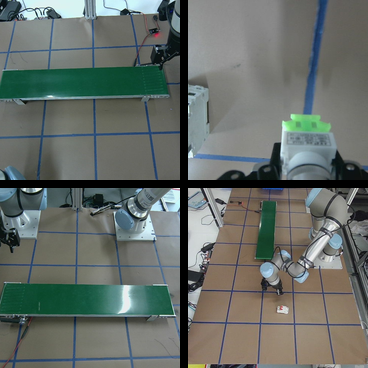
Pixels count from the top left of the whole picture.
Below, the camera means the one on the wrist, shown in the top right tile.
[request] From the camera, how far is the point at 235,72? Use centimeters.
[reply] 20 cm.
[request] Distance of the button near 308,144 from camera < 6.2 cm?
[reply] No.
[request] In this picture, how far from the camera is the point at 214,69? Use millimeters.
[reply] 205 mm.
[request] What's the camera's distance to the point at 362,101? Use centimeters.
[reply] 20 cm.
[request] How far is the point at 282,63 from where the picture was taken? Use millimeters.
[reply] 193 mm.
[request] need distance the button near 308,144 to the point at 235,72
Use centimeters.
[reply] 12 cm.
